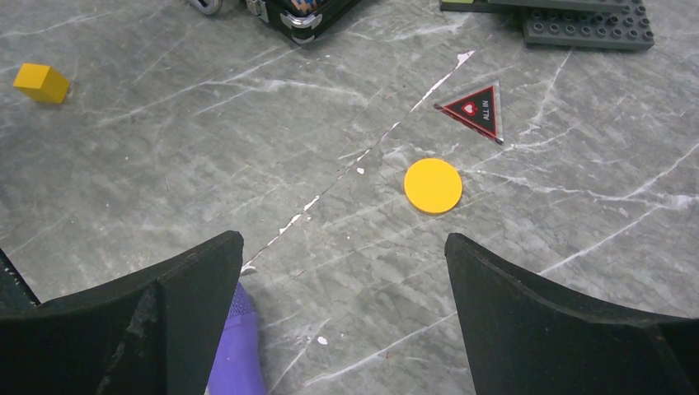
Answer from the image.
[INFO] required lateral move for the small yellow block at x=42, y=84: left
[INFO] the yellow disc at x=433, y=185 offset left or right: 7.2 cm to the right
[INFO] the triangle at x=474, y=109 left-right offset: 11.6 cm to the right
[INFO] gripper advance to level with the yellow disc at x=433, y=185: 12.4 cm
